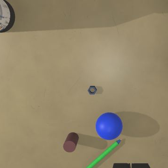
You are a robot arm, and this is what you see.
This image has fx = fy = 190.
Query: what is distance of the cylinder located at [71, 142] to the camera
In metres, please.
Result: Approximately 0.307 m
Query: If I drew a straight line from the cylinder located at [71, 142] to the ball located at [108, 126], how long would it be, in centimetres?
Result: Approximately 7.0 cm
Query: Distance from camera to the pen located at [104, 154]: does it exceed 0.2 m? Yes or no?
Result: Yes
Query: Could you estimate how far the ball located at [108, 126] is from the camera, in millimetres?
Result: Approximately 281 mm
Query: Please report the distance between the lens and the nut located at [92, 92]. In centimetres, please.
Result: Approximately 31.4 cm
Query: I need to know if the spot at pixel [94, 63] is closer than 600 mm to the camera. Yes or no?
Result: Yes
